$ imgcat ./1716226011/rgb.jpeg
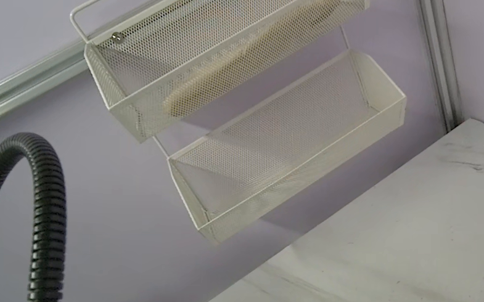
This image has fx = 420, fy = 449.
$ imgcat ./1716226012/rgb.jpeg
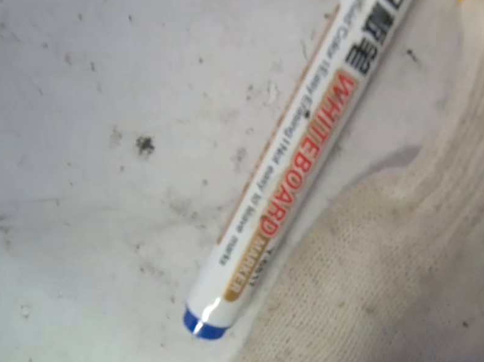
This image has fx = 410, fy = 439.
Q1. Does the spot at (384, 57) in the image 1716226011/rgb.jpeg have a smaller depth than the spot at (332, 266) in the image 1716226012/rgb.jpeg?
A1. nope

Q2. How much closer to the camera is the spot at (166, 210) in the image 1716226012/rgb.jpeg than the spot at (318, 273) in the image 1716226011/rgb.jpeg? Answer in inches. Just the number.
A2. 19.4

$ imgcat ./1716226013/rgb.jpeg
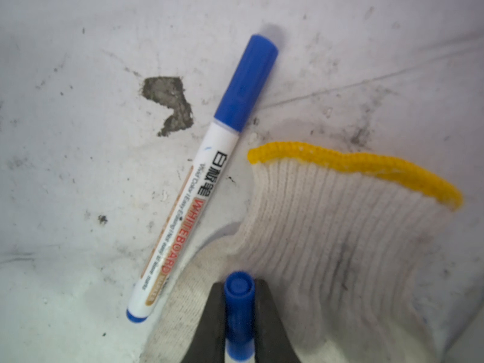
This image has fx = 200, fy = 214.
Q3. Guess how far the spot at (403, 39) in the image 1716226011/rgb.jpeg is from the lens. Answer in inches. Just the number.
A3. 27.2

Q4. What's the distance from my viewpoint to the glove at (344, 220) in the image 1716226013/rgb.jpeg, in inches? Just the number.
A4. 3.2

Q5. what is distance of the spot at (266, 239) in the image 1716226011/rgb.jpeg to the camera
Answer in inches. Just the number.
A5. 29.6

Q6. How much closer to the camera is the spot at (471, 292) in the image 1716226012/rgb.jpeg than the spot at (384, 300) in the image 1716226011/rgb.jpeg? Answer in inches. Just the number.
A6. 17.4

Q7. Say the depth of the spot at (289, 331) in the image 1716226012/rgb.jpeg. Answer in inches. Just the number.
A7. 4.1

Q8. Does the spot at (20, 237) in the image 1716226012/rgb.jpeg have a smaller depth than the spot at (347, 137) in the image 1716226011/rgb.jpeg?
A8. yep

